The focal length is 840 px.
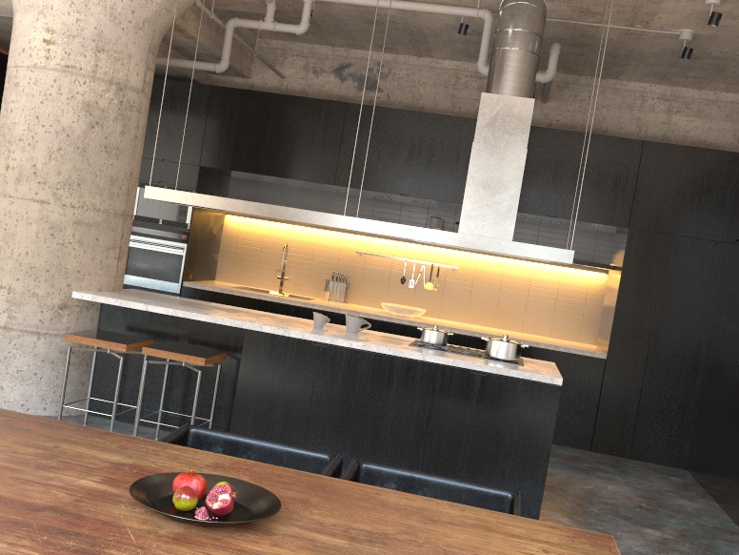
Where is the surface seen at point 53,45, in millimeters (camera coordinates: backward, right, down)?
(-6044, -2270, -1667)

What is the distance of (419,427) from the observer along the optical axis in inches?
223

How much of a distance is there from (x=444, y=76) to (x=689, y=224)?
312 cm

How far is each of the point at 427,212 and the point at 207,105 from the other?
2646 millimetres

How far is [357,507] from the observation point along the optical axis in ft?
8.85

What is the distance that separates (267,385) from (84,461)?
314 centimetres

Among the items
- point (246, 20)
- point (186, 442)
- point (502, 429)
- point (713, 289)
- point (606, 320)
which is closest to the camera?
point (186, 442)

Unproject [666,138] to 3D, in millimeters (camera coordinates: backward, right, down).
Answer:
(-9035, 3149, -1471)

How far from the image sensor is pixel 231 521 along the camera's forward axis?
236 centimetres

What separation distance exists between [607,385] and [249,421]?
12.7 ft

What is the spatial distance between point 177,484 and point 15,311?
421 centimetres

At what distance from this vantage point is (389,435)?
5.71 metres

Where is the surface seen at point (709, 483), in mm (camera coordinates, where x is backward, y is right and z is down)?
(-7166, 2872, 1741)

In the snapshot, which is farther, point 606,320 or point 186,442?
point 606,320

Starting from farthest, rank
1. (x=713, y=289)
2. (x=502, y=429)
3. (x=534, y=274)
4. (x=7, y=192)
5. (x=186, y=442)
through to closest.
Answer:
(x=534, y=274)
(x=713, y=289)
(x=7, y=192)
(x=502, y=429)
(x=186, y=442)

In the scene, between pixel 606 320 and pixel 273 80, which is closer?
pixel 606 320

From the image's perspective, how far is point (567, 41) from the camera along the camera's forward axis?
7.95 metres

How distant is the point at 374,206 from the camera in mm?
9528

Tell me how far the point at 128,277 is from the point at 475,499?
6424 millimetres

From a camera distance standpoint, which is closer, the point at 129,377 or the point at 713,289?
the point at 129,377

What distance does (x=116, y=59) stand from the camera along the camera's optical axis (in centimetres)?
620

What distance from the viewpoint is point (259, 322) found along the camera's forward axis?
5968 millimetres

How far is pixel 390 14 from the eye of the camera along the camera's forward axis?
7.97 meters
